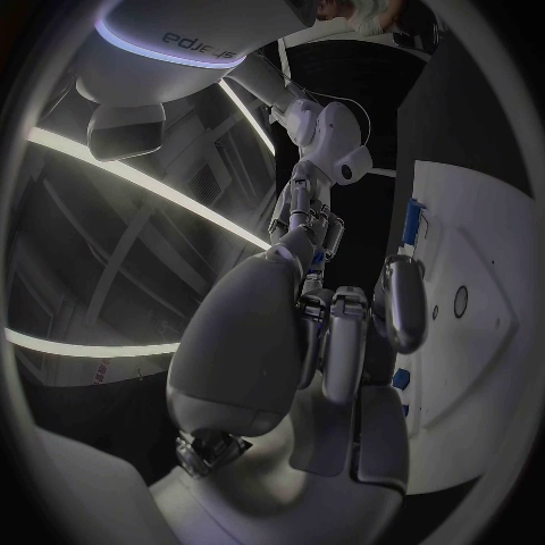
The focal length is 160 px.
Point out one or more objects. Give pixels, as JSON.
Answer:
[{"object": "board", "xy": [477, 341]}]

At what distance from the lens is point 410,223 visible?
0.588 feet

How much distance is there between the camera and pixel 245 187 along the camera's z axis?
3.308 m

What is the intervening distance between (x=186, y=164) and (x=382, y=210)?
2.779 m

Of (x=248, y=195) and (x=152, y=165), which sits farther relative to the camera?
(x=248, y=195)

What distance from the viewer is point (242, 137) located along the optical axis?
2.768m

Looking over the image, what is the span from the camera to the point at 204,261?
294.4cm

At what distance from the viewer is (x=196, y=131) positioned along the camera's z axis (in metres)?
2.060

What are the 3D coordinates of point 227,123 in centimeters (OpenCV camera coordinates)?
(-89.4, -230.4, 239.1)

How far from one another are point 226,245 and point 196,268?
2.650 feet

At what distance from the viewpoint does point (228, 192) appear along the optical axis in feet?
9.735

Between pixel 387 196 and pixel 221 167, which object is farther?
pixel 221 167

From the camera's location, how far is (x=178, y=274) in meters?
2.456

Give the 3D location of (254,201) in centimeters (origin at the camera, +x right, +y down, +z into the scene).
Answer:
(-47.6, -140.7, 366.0)

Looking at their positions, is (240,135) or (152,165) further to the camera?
(240,135)

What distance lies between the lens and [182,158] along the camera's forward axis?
202.5 centimetres

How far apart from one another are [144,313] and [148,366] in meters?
0.665

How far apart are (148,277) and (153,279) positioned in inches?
4.36
